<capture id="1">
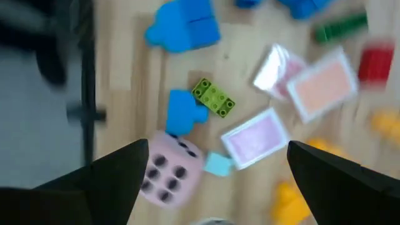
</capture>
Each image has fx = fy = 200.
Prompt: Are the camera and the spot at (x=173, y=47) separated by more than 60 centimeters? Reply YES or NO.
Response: NO

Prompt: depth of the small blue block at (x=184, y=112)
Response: 29.1 centimeters

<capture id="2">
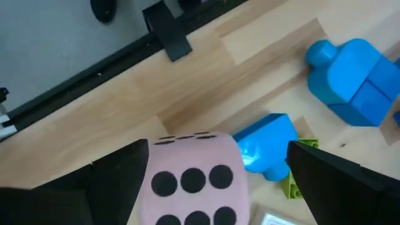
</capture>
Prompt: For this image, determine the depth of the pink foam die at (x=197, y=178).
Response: 13.6 centimeters

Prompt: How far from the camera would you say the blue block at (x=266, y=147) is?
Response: 19.3 centimeters

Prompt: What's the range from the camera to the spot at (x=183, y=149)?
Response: 13.9 centimeters

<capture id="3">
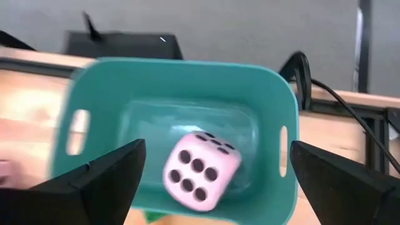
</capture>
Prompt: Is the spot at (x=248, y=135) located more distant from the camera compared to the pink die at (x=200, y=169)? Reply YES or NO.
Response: YES

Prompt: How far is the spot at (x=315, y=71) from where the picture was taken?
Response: 125.2 centimeters

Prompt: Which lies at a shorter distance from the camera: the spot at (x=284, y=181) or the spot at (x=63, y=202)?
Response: the spot at (x=63, y=202)

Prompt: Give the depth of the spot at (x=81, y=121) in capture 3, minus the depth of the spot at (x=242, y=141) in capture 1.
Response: 6.0 centimeters

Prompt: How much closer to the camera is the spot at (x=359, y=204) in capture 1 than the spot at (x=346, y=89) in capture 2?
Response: 13.6 centimeters

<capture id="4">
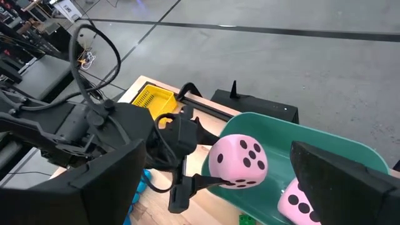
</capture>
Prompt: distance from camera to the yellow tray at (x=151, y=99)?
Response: 78.4 centimeters

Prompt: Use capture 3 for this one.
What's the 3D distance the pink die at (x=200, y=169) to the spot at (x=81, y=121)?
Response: 25.4 centimeters

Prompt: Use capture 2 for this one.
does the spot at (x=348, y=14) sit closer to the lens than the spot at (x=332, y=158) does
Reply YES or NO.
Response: NO

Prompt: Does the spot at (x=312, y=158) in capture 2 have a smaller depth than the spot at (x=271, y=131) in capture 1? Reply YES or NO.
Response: YES

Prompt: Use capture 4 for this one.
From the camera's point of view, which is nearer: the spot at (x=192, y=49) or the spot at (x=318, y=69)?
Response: the spot at (x=318, y=69)

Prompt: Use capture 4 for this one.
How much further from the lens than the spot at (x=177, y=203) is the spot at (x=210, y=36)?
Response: 218.4 centimeters

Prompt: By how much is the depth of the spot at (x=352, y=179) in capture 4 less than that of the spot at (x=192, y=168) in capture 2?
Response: 6.8 centimeters

